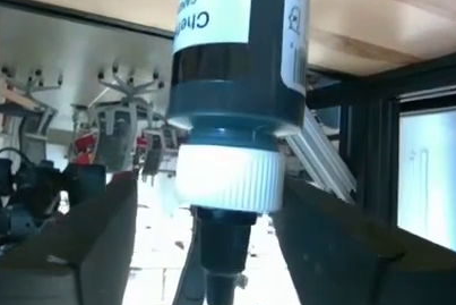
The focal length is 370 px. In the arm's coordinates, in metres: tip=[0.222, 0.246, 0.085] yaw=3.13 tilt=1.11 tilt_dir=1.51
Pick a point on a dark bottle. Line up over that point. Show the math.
Dark bottle: pixel (230, 61)
Spot straight below the gripper: above the image
Error right in the image ≈ -0.003 m
Error up in the image ≈ 0.036 m, ignoring height (the point only appears below the landing spot because of the viewpoint)
Image right, in the arm's axes = (cos(yaw), sin(yaw)) = (cos(3.13), sin(3.13)) = (-1.000, 0.012)
Image up, in the arm's axes = (-sin(yaw), cos(yaw)) = (-0.012, -1.000)
Move = error right · image right + error up · image up = -0.003 · (-1.000, 0.012) + 0.036 · (-0.012, -1.000) = (0.003, -0.036) m
Target = tip + move = (0.222, 0.246) + (0.003, -0.036) = (0.225, 0.210) m
Length of the move = √(0.003² + (-0.036)²) = 0.036 m
Lined up before moving (within 0.02 m)? 0.036 ≥ 0.02, so no
